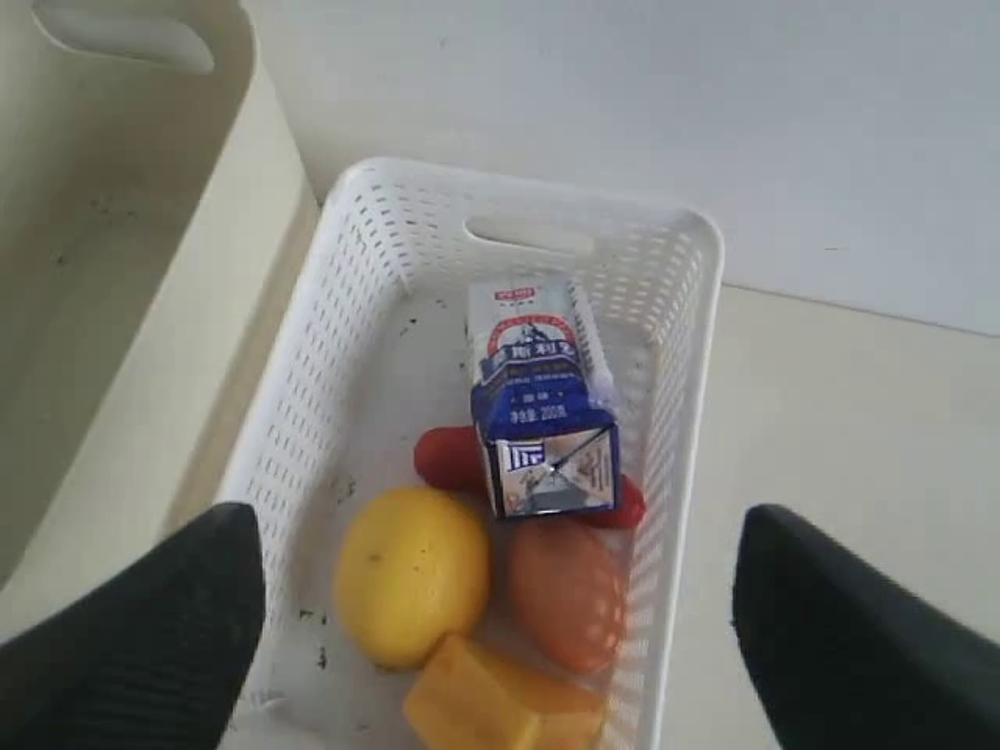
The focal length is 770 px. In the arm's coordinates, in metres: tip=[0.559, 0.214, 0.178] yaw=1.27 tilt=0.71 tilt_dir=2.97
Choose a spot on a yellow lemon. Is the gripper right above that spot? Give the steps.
Yellow lemon: at (411, 577)
Where the gripper would land: (541, 593)
Offset right in the image ≈ -0.043 m
Offset up in the image ≈ 0.004 m
Image right, in the arm's axes = (cos(yaw), sin(yaw)) = (cos(1.27), sin(1.27)) = (0.296, 0.955)
Image up, in the arm's axes = (-sin(yaw), cos(yaw)) = (-0.955, 0.296)
Move = offset right * image right + offset up * image up = -0.043 * (0.296, 0.955) + 0.004 * (-0.955, 0.296) = (-0.017, -0.040) m
New position = tip + move = (0.559, 0.214) + (-0.017, -0.040) = (0.542, 0.174) m
Length of the move = sqrt((-0.017)^2 + (-0.040)^2) = 0.043 m
Lined up (within 0.02 m)? 0.043 >= 0.02, so no
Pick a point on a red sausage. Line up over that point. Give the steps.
Red sausage: at (446, 453)
Where the gripper would land: (541, 593)
Offset right in the image ≈ -0.038 m
Offset up in the image ≈ 0.053 m
Image right, in the arm's axes = (cos(yaw), sin(yaw)) = (cos(1.27), sin(1.27)) = (0.296, 0.955)
Image up, in the arm's axes = (-sin(yaw), cos(yaw)) = (-0.955, 0.296)
Move = offset right * image right + offset up * image up = -0.038 * (0.296, 0.955) + 0.053 * (-0.955, 0.296) = (-0.062, -0.021) m
New position = tip + move = (0.559, 0.214) + (-0.062, -0.021) = (0.497, 0.193) m
Length of the move = sqrt((-0.062)^2 + (-0.021)^2) = 0.065 m
Lined up before moving (within 0.02 m)? 0.065 >= 0.02, so no
